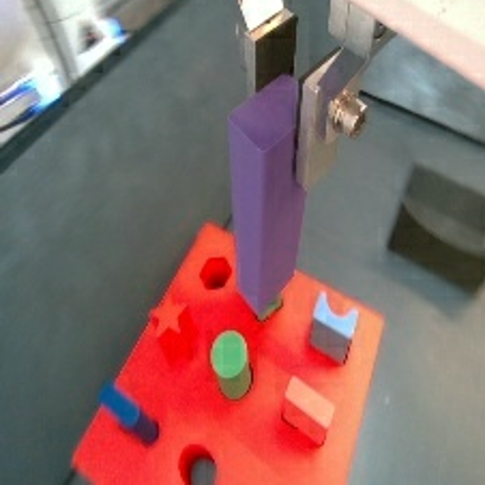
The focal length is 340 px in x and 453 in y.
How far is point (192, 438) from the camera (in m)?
0.312
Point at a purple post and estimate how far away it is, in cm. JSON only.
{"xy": [267, 202], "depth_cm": 14.8}
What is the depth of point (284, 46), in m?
0.145
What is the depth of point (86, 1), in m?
0.516
